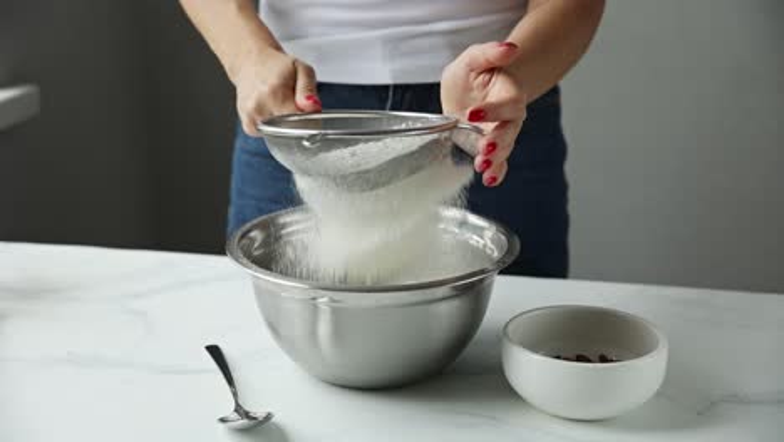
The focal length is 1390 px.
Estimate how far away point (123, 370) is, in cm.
118.2
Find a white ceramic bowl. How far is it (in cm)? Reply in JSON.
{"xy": [583, 377], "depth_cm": 105.5}
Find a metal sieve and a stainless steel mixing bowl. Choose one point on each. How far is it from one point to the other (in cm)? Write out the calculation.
Metal sieve: pixel (366, 146), depth: about 113.0 cm
Stainless steel mixing bowl: pixel (371, 312), depth: about 107.9 cm
Difference across the image: about 13.1 cm
Depth difference = 113.0 - 107.9 = 5.1 cm
Total distance = sqrt(difference across the image^2 + depth difference^2) = sqrt(13.1^2 + 5.1^2) = 14.1 cm
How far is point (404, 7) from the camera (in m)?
1.50
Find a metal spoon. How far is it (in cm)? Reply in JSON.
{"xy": [240, 411], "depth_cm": 109.8}
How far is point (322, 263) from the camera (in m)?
1.17
